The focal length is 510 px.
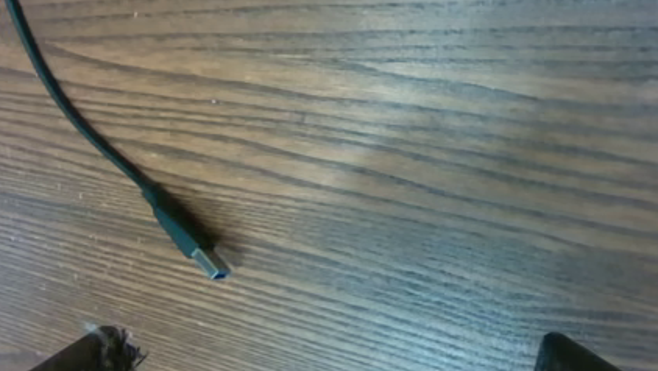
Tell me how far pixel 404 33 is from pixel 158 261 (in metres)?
0.144

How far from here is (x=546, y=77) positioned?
5.93 inches

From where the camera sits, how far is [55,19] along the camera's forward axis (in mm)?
212

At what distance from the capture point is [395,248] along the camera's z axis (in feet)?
0.601

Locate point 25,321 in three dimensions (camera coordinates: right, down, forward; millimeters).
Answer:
(-159, 72, 269)

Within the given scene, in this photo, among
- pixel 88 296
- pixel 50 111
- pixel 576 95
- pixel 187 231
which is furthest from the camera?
pixel 88 296

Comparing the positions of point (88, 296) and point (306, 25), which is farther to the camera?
point (88, 296)

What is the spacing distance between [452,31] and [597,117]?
0.051 m

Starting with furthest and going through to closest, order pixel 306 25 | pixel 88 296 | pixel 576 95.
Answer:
pixel 88 296 → pixel 306 25 → pixel 576 95

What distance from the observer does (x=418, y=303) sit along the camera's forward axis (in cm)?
18.5

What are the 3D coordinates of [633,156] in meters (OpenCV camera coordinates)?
(0.091, -0.009, 0.148)

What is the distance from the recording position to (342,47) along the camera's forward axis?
171 mm

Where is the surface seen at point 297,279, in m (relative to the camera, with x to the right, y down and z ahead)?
(-0.012, 0.037, 0.202)

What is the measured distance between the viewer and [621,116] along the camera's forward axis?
0.146 metres

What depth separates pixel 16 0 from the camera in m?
0.216

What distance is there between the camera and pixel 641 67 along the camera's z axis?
0.141 metres

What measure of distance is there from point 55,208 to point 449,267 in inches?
7.22

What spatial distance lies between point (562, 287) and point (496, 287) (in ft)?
0.068

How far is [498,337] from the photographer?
0.178m

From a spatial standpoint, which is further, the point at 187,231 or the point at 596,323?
the point at 187,231

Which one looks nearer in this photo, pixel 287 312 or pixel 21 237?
pixel 287 312

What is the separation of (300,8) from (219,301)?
4.94 inches
